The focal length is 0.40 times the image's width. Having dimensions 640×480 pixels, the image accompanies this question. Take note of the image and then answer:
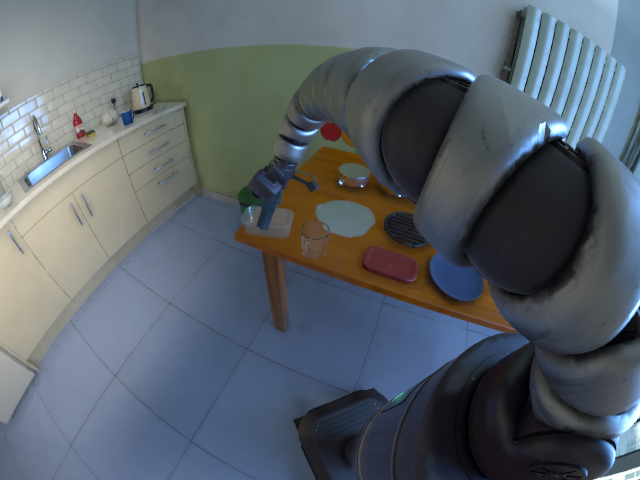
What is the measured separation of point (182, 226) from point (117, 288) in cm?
74.4

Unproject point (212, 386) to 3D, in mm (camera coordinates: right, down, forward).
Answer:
(-548, 747, 1070)

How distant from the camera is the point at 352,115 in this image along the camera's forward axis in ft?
0.528

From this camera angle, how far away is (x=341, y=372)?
1194mm

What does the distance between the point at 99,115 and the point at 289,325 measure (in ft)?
7.163

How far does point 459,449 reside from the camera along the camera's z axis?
157mm

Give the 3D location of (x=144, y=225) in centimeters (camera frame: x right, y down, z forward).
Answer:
(-136.3, -11.3, 165.1)

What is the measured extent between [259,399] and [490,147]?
52.20 inches

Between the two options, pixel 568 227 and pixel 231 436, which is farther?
pixel 231 436

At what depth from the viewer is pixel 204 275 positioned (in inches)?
61.82

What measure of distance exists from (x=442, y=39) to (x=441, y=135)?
1.240m

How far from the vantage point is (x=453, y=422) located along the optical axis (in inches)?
7.09

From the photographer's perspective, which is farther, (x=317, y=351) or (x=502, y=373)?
(x=317, y=351)

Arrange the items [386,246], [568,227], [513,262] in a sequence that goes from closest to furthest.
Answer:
[568,227]
[513,262]
[386,246]

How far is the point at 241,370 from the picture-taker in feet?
3.794

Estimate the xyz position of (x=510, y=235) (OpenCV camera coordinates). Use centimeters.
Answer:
(8.0, -0.2, 8.6)

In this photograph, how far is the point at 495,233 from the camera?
0.093 metres

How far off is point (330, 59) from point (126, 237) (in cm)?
192.6

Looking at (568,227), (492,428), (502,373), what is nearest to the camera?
(568,227)

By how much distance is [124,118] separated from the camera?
120.6 cm

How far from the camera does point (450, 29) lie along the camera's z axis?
0.774 m

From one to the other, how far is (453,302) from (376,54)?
2.256 ft

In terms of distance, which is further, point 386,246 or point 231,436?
point 231,436
